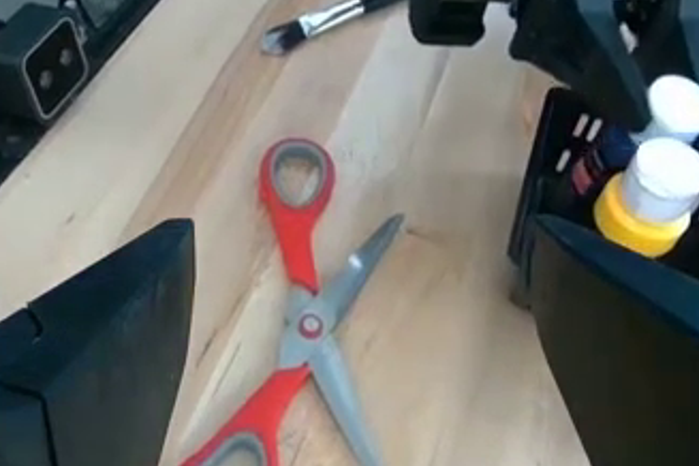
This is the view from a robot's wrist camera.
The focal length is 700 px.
<question>A tray lid slides in from the camera's right side. Which is hidden first: the red scissors or the yellow paint bottle at (648, 197)?
A: the yellow paint bottle B: the red scissors</question>
<answer>A</answer>
<question>After the wrist spins the camera half a turn around its viewing axis, where would the yellow paint bottle at (648, 197) be relative to the red scissors: right or left?
A: left B: right</question>
<answer>A</answer>
